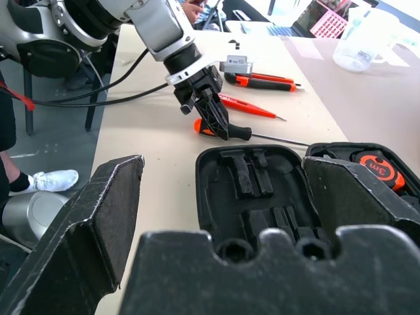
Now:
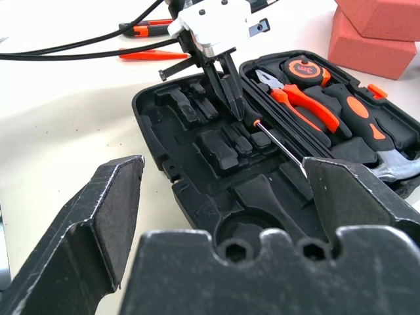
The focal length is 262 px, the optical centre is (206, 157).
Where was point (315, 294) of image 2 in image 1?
on the gripper
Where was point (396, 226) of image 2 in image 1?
on the gripper
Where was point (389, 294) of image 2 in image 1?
on the gripper
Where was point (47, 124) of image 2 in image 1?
[125, 153]
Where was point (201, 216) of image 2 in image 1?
hidden
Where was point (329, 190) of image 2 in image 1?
on the gripper
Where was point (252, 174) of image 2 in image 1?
hidden
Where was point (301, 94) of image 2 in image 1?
hidden
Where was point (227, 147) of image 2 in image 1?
hidden
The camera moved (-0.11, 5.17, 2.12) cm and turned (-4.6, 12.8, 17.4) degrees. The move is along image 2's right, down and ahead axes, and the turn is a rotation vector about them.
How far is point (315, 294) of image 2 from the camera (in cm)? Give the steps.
Same point in image 1: it moves with the camera, so can't triangulate
Estimated depth ≈ 4.0 cm
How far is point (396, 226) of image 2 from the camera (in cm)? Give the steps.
Same point in image 1: it moves with the camera, so can't triangulate
Estimated depth ≈ 5.7 cm
